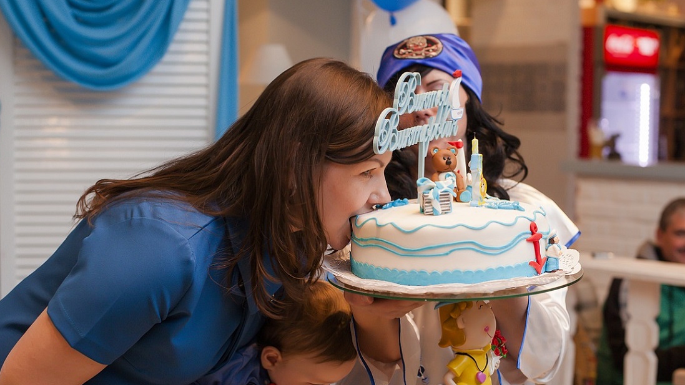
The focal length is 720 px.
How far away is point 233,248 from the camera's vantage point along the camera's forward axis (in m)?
1.41

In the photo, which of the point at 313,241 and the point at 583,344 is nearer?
the point at 313,241

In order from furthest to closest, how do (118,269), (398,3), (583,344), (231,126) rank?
(583,344) → (398,3) → (231,126) → (118,269)

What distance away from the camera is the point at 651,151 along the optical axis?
8357mm

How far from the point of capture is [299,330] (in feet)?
5.32

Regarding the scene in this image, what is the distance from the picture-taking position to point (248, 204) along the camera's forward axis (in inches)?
55.1

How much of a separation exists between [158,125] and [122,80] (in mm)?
275

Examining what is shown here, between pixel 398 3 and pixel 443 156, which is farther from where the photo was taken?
pixel 398 3

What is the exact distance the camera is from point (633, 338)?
2816 millimetres

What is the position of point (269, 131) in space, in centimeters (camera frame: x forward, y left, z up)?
(137, 14, 12)

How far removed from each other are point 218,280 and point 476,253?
0.50m

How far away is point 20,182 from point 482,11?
4220 mm

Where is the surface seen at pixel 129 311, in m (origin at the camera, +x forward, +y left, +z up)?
(1.26, 0.37, -0.21)

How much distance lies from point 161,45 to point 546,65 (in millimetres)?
3629

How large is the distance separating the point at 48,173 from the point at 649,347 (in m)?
2.78

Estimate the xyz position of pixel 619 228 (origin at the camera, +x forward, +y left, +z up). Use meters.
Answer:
(5.66, -2.19, -0.28)

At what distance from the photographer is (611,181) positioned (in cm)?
563

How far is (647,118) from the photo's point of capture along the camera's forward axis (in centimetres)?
832

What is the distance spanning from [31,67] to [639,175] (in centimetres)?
426

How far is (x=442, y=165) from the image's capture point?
63.8 inches

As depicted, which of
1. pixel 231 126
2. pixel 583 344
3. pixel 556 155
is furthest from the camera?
pixel 556 155

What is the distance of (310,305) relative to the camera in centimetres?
166

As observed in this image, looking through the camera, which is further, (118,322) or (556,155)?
(556,155)
